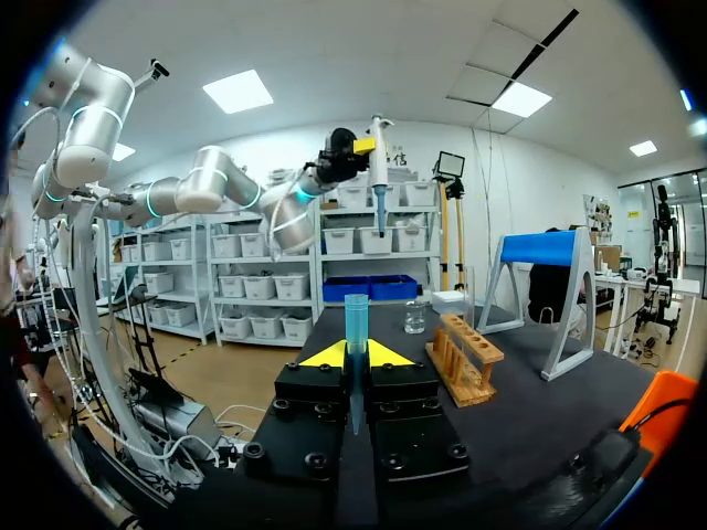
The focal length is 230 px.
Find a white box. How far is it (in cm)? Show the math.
Pixel: (373, 243)
Edges: (361, 240), (391, 240)
Apparent span = 391 - 361 = 30 px
Actual span ≈ 26.0 cm
Distance from the camera = focal length * actual span / apparent span = 230 * 26.0 / 30 = 199.3 cm
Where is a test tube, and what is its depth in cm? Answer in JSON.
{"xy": [357, 315], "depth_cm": 13.5}
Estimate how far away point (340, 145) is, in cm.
45.5
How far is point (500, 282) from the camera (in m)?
2.614
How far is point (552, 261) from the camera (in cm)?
34.2
